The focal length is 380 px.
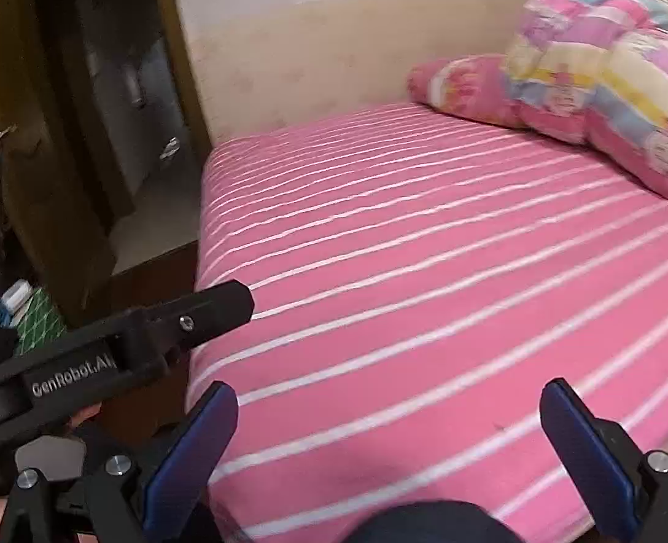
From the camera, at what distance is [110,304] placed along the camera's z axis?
1655mm

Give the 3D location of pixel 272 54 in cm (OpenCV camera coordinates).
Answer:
(-32.2, -101.7, 156.7)

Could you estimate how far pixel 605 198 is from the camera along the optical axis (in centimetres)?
54.5

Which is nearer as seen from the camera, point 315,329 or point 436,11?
point 315,329

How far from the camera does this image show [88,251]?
1.62 metres

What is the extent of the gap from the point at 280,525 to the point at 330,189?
63.4 centimetres

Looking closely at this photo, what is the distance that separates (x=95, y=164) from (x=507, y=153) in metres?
2.91

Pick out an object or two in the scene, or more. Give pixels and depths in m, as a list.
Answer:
- pink bed (480, 279): 0.439 m

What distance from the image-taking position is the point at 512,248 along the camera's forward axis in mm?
481

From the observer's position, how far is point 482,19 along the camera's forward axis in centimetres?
168.7

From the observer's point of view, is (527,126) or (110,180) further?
(110,180)

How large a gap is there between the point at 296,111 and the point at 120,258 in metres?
1.37

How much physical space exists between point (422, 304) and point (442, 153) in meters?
0.55

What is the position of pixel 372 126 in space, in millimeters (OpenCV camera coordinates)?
(116, -475, 1177)

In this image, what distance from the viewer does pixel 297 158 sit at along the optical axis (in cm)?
102.2

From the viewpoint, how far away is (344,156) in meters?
0.94

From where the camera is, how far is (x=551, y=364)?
0.32 m

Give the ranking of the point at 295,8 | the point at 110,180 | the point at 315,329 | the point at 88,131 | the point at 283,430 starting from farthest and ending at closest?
1. the point at 110,180
2. the point at 88,131
3. the point at 295,8
4. the point at 315,329
5. the point at 283,430
